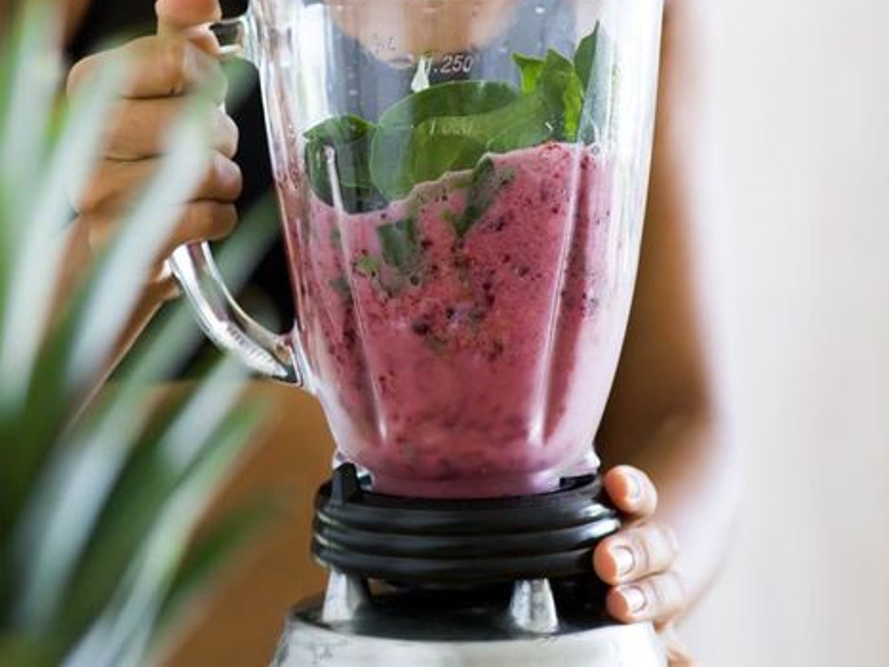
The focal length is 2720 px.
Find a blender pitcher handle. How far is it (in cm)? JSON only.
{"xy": [212, 282], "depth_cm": 96.9}
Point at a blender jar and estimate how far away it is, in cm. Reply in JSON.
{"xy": [452, 166], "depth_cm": 90.5}
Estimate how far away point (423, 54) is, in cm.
91.8
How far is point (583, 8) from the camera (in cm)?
93.4
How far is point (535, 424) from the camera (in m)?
0.938
